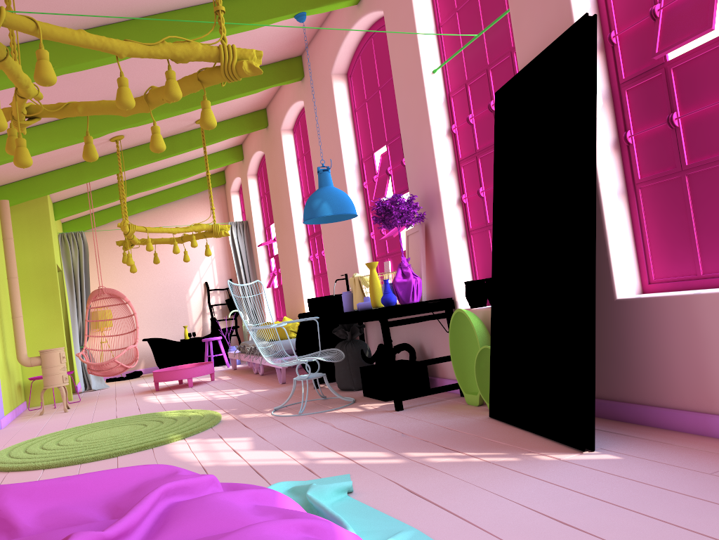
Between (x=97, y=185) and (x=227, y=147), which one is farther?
(x=227, y=147)

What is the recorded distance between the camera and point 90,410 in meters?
7.75

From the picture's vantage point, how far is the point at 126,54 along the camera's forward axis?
336cm

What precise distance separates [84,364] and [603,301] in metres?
9.41

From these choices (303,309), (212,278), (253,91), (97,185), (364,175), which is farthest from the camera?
(212,278)

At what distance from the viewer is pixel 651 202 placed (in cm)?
350

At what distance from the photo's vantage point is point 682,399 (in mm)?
3188

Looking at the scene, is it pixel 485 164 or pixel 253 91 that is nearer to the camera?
pixel 485 164

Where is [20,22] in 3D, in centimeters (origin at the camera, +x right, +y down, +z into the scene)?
(-163, -122, 299)

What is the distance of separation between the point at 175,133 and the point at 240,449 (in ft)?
20.7

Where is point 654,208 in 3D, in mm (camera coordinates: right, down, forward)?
(1650, -384, 3480)

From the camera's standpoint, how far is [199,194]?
13.6 meters

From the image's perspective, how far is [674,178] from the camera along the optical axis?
3.34 m

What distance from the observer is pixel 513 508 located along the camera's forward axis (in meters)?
2.46

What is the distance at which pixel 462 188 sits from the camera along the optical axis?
526cm

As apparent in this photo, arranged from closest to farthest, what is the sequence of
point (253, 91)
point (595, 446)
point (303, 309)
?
point (595, 446) < point (253, 91) < point (303, 309)

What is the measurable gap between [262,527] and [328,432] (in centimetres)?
295

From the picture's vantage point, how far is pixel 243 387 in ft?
26.0

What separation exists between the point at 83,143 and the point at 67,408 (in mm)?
3503

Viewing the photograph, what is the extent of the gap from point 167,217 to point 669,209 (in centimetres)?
1153

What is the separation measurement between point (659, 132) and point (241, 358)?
7.69 meters

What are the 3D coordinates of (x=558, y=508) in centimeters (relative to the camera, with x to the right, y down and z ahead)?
(77, 89, 239)

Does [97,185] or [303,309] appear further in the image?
[97,185]
